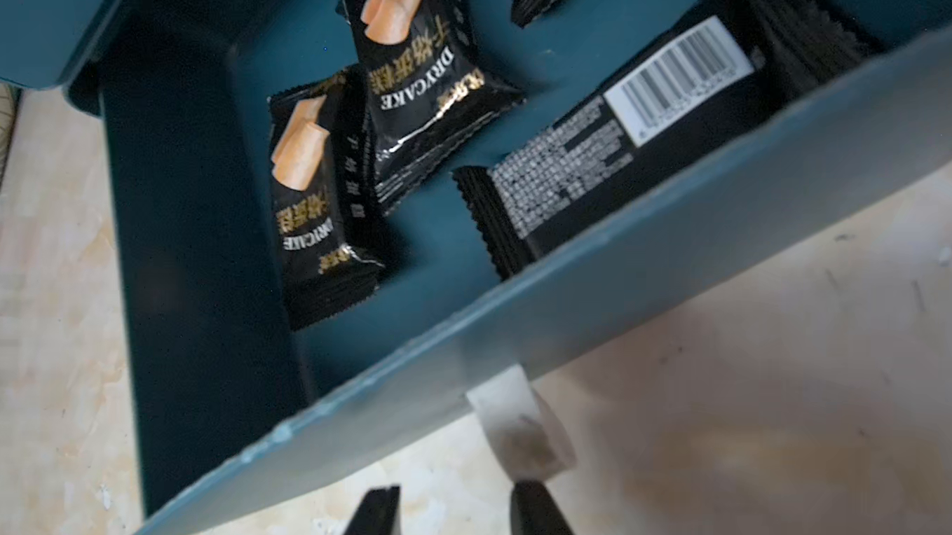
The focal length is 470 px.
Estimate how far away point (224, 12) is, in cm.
20.5
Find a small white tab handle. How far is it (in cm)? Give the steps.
Location: (522, 431)
Edge pixels: (489, 447), (551, 411)
Apparent span = √((551 - 489)² + (447 - 411)²) = 72 px
Actual span ≈ 1.4 cm
Depth = focal length · actual span / apparent span = 470 · 1.4 / 72 = 9.1 cm
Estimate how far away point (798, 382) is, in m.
0.099
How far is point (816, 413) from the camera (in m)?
0.097
